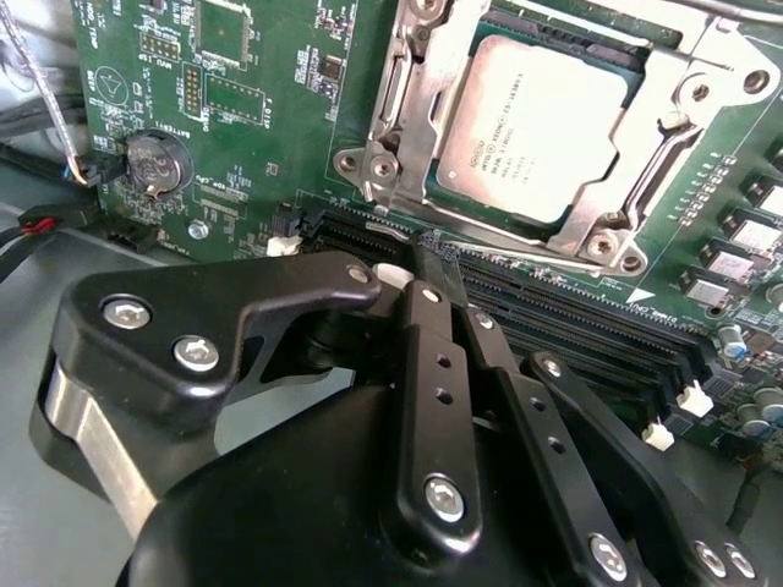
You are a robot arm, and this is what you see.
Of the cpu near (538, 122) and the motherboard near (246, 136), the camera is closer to the cpu.
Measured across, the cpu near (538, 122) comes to 0.04 metres.
